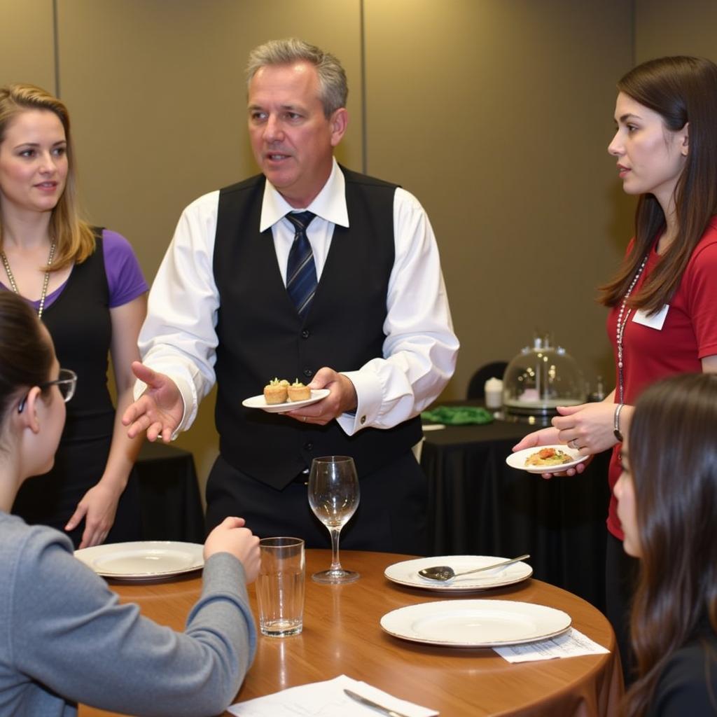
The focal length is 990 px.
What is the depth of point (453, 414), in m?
4.340
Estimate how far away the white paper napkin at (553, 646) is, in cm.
153.3
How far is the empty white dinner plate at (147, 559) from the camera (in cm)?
205.3
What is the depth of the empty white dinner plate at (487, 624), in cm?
163.0
